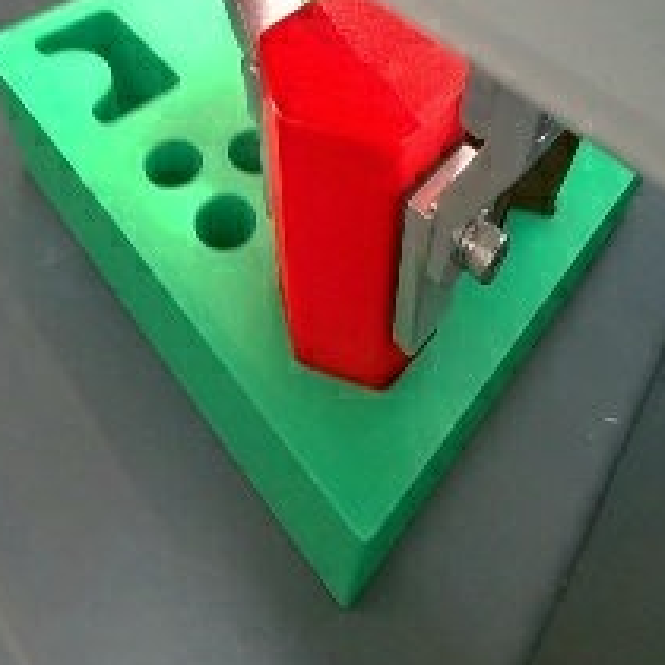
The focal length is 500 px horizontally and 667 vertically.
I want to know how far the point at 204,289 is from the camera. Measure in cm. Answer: about 16.4 cm
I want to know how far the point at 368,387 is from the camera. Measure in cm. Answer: about 15.2 cm
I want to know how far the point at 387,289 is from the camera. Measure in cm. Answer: about 13.0 cm
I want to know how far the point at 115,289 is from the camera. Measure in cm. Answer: about 21.5 cm
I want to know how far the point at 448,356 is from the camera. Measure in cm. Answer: about 16.0 cm
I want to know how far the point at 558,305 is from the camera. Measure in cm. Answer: about 22.4 cm
